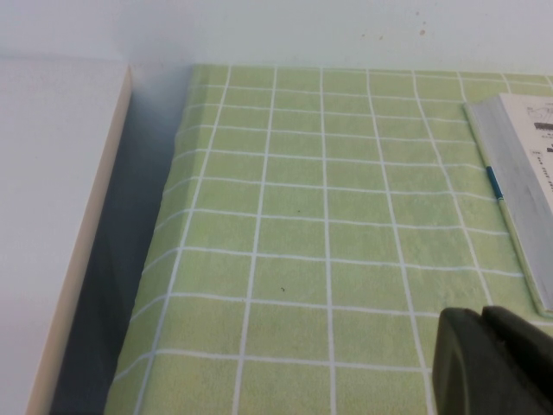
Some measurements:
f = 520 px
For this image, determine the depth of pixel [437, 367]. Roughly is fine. Approx. 4 inches
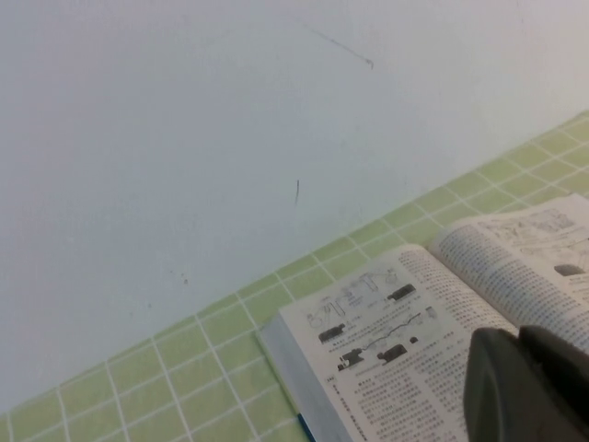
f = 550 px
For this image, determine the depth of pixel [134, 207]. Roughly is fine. Approx. 21 inches
